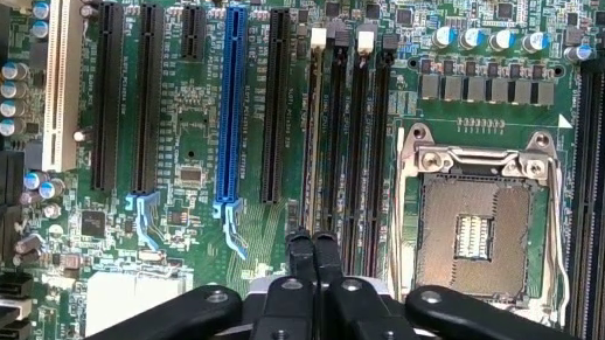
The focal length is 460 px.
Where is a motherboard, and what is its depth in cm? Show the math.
Location: (224, 89)
Edges: (2, 133), (579, 100)
Size in pixels = sqrt((579 - 2)^2 + (133 - 100)^2) = 578 px
Real size: about 27.1 cm
Depth = focal length * real size / size in pixels = 460 * 27.1 / 578 = 21.6 cm
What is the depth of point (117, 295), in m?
0.216
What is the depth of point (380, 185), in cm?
21.2
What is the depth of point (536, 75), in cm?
21.0
